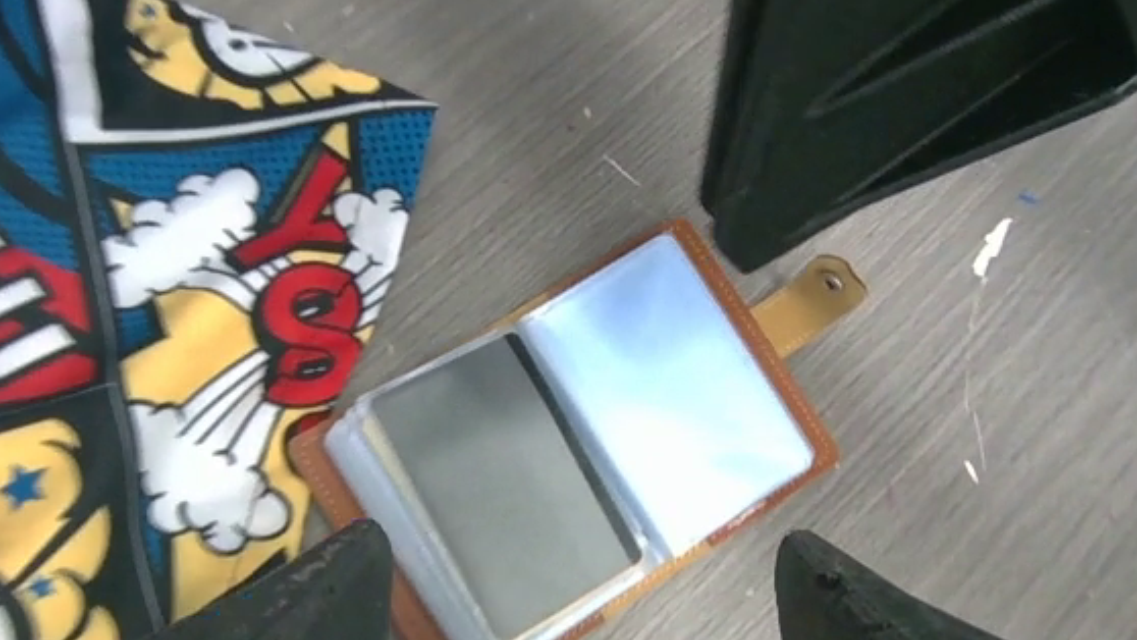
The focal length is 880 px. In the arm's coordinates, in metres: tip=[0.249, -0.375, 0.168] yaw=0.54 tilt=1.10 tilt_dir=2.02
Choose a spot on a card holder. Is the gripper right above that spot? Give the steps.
Card holder: pixel (573, 451)
Where the gripper would land: (510, 588)
Gap right in the picture ≈ 0.019 m
Gap up in the picture ≈ 0.043 m
Picture right, in the arm's axes = (cos(yaw), sin(yaw)) = (cos(0.54), sin(0.54)) = (0.858, 0.514)
Picture up, in the arm's axes = (-sin(yaw), cos(yaw)) = (-0.514, 0.858)
Move = gap right × picture right + gap up × picture up = 0.019 × (0.858, 0.514) + 0.043 × (-0.514, 0.858) = (-0.006, 0.047) m
New position = tip + move = (0.249, -0.375) + (-0.006, 0.047) = (0.243, -0.328) m
Length of the move = √((-0.006)² + 0.047²) = 0.047 m
Lined up (within 0.02 m)? 0.047 ≥ 0.02, so no
